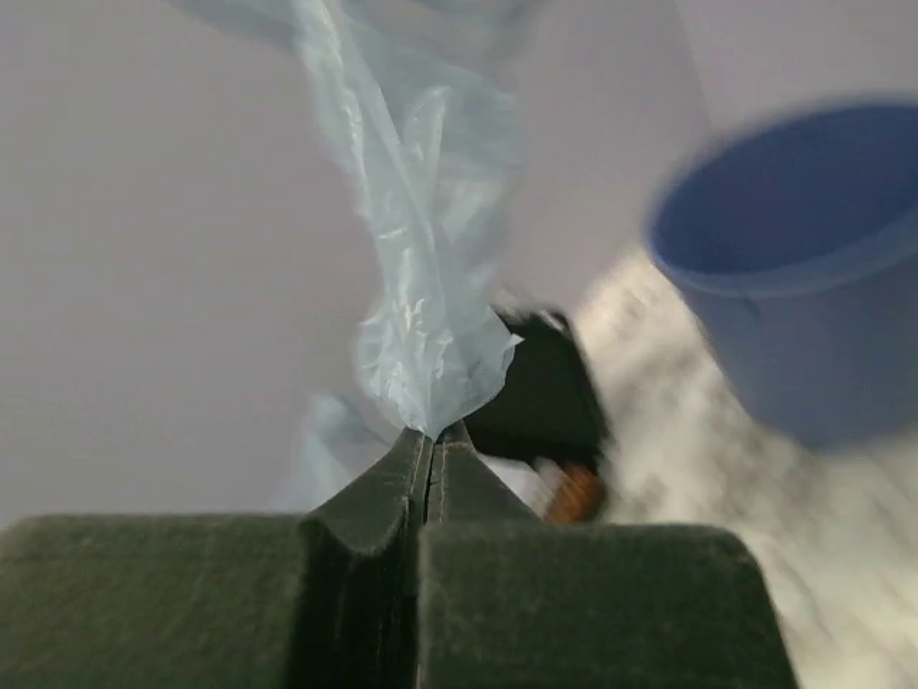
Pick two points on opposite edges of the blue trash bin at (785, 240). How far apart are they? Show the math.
Real size ≈ 30.6 cm
Edges: (783, 122), (783, 429)
Apparent size = 429 - 122 = 307 px
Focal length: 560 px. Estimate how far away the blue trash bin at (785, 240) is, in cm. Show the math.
Depth = focal length × real size / apparent size = 560 × 30.6 / 307 = 55.8 cm
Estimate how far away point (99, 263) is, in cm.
59.0
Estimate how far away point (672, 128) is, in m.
0.977
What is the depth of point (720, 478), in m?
0.616
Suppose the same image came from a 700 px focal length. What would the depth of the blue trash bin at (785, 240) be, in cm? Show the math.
Depth = focal length × real size / apparent size = 700 × 30.6 / 307 = 69.8 cm
